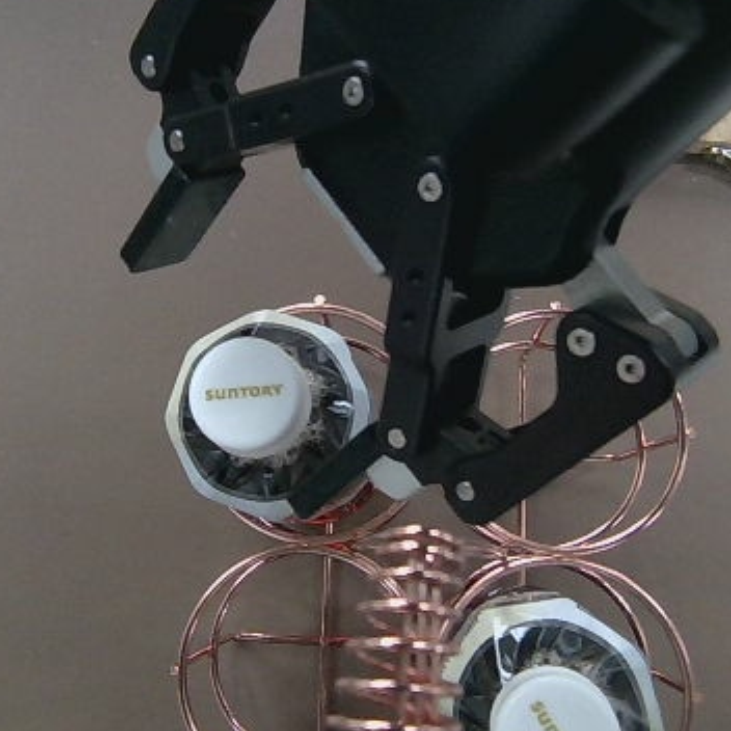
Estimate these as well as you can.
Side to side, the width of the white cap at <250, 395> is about 0.040 metres.
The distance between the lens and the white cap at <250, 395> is 0.306 metres.
